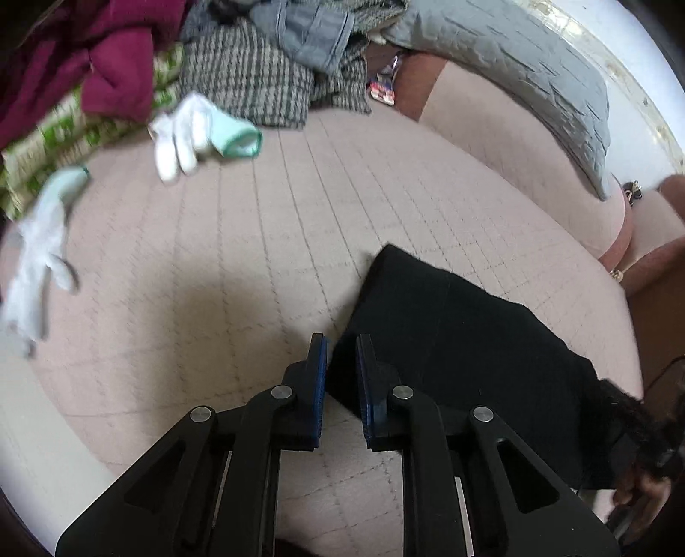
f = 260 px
**Question:** Length of the straight line joining the point at (551, 208) and the point at (549, 167)?
Options: 280 mm | 102 mm | 463 mm | 169 mm
**Answer:** 102 mm

**Question:** What's the distance from my viewpoint to the point at (273, 417)?
Options: 141 mm | 66 mm | 301 mm
**Answer:** 66 mm

**Question:** what depth is the point at (270, 129) at
Options: 99 mm | 291 mm | 142 mm | 203 mm
**Answer:** 291 mm

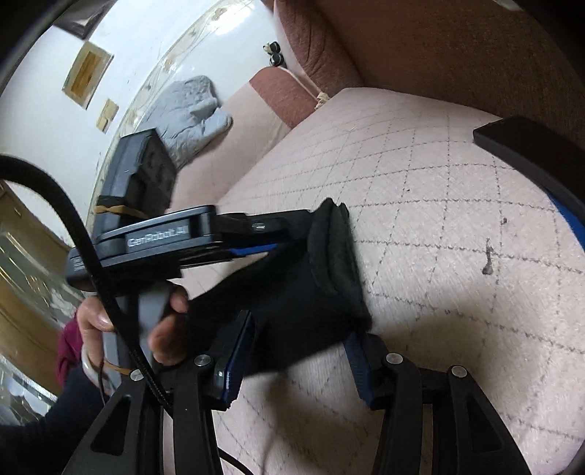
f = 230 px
**Question:** Length of the straight line joining the point at (308, 118) and the point at (321, 77)?
Options: 1067 mm | 145 mm | 282 mm | 549 mm
**Answer:** 145 mm

**Question:** What's the distance from my viewpoint to the point at (457, 200)?
Options: 66 mm | 39 mm | 109 mm
**Answer:** 109 mm

**Question:** what depth is the point at (207, 212) at
Options: 186 mm | 342 mm | 102 mm
**Answer:** 102 mm

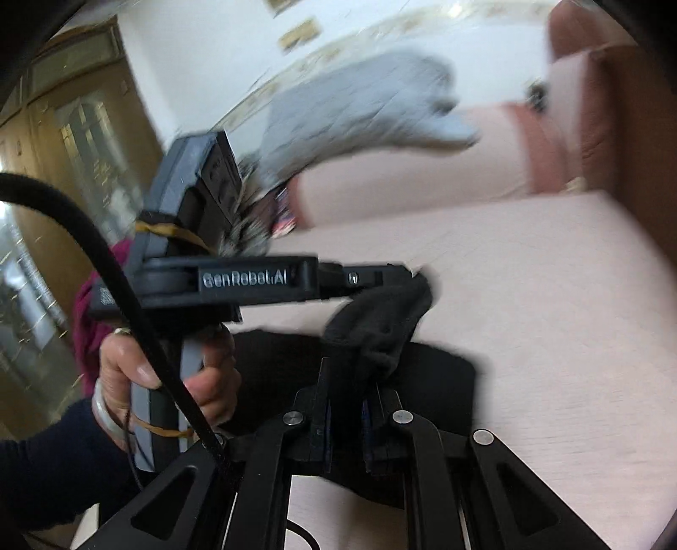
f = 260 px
**Question:** Length of the straight line joining the point at (252, 236) and the point at (336, 97)?
Options: 487 mm | 192 mm | 306 mm
**Answer:** 487 mm

**Question:** What's the distance from my viewpoint to the point at (491, 481)?
Options: 25 mm | 13 mm | 47 mm | 88 mm
**Answer:** 47 mm

**Question:** what depth is the point at (252, 236) at
Options: 1631 mm | 763 mm
**Answer:** 763 mm

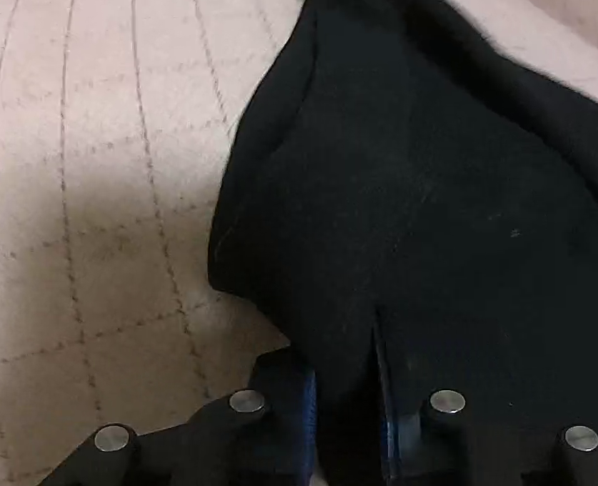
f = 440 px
**Question:** Length of the straight line joining the point at (186, 126) and the point at (146, 367)?
Options: 92 mm | 168 mm
**Answer:** 92 mm

**Question:** What's the distance from my viewpoint to the point at (305, 408)?
Options: 162 mm | 314 mm | 43 mm | 83 mm
**Answer:** 83 mm

**Question:** what depth is the point at (218, 85) at
Options: 344 mm | 179 mm
**Answer:** 179 mm

